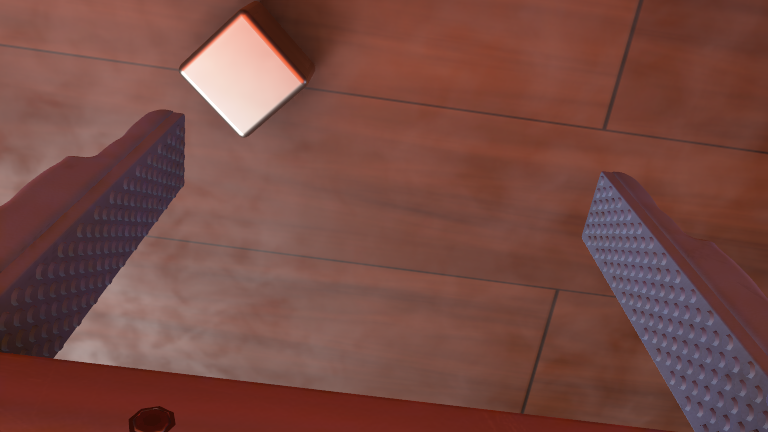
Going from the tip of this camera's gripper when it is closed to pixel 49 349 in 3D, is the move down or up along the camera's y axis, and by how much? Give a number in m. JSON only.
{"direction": "down", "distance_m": 0.037}

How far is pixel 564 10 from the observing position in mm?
361

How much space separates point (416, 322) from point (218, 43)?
0.222 meters

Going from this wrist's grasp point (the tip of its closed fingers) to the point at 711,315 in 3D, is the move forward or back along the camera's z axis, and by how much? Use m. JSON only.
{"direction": "back", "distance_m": 0.074}

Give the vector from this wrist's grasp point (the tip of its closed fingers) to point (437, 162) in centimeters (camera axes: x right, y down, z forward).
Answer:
(3.0, -2.0, 19.0)

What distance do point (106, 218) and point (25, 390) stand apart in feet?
0.257

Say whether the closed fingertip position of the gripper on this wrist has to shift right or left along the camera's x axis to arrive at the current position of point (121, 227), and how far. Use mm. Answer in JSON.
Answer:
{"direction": "left", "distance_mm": 64}

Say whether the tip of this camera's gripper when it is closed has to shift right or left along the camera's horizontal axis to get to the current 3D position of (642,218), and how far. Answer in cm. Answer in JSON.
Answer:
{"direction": "right", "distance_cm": 6.6}

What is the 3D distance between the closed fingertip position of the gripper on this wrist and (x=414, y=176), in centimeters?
19.5

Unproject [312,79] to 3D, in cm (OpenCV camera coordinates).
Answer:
(-4.1, -7.8, 37.8)

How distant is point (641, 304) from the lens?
167mm

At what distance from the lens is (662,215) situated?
176mm

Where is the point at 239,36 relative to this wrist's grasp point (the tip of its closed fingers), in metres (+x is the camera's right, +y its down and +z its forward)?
(-0.075, -0.078, 0.122)

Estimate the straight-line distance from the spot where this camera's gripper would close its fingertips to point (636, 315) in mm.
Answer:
83

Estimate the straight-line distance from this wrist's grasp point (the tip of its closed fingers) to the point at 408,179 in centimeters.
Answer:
19.6

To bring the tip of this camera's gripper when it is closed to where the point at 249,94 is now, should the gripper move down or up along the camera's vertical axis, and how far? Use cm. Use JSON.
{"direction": "up", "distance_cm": 5.1}

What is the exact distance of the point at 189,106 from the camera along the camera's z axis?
15.20 inches

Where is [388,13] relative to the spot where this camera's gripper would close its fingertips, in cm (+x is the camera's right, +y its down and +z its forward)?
(0.0, -9.9, 15.5)

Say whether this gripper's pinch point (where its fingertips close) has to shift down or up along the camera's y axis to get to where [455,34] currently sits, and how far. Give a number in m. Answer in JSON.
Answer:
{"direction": "up", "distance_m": 0.089}

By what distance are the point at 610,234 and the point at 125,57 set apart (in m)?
0.297
